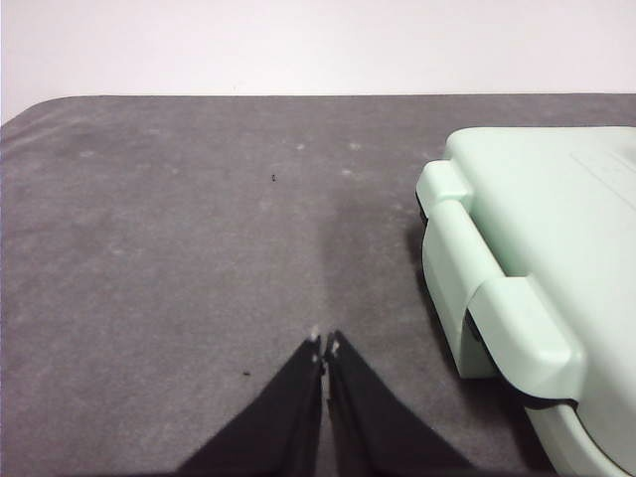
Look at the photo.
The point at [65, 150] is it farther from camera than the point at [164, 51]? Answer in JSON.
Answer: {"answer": false}
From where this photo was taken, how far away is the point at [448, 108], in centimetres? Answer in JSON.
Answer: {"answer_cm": 63.9}
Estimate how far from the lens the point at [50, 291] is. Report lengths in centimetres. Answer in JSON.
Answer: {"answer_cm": 30.4}
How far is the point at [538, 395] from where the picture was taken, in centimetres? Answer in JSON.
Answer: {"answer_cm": 17.3}
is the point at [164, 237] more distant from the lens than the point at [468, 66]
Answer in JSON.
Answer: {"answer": false}
